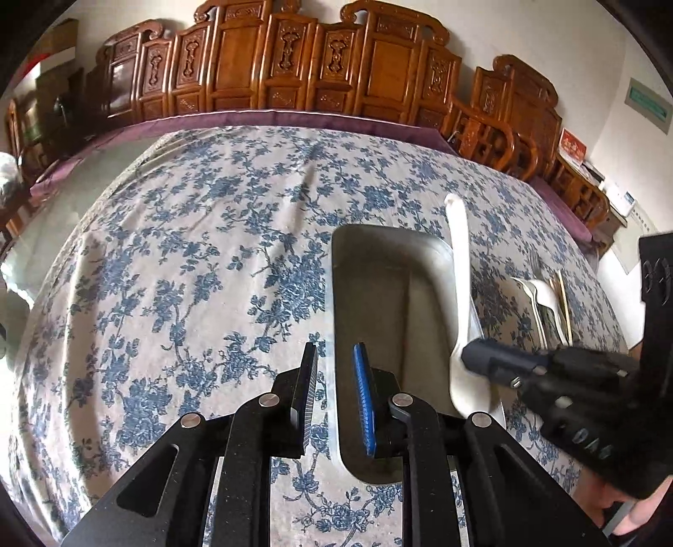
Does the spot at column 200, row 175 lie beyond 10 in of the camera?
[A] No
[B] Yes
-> B
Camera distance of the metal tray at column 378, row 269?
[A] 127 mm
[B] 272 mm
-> B
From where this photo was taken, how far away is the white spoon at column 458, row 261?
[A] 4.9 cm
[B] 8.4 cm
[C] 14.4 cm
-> C
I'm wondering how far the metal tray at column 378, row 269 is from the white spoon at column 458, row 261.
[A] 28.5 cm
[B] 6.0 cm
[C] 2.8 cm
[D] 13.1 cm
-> D
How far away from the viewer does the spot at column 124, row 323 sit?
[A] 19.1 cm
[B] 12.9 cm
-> A
